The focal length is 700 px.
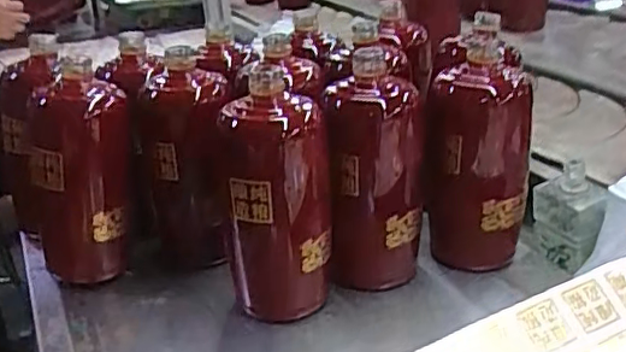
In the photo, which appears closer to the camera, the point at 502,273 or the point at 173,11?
the point at 502,273

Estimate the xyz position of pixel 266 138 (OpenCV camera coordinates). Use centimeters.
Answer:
(-3.5, -2.8, 52.3)

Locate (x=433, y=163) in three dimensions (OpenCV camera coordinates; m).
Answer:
(0.102, -0.011, 0.589)

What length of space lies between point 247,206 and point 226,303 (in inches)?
4.47

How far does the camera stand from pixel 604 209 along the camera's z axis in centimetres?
57.3

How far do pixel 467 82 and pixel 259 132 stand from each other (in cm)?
18.3

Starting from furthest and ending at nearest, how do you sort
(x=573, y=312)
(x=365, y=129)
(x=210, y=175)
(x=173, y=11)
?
(x=173, y=11)
(x=210, y=175)
(x=365, y=129)
(x=573, y=312)

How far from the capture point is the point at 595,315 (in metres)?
0.49

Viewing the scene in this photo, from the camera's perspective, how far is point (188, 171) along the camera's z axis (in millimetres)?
610

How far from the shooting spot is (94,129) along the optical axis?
60.1 centimetres

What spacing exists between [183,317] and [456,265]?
0.24 metres

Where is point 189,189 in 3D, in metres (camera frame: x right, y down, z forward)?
(-0.112, 0.013, 0.636)

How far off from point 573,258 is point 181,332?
0.34 metres

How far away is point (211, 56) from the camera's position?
0.73 meters

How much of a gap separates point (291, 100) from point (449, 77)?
0.492ft

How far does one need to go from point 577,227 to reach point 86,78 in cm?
43.0

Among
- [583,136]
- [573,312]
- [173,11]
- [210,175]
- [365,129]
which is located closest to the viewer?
[573,312]

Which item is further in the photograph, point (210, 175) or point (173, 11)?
point (173, 11)

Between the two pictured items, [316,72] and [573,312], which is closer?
[573,312]

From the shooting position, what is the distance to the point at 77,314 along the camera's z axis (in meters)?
0.58

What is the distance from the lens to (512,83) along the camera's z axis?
566mm

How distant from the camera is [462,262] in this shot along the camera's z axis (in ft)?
2.01

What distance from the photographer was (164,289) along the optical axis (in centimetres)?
60.6
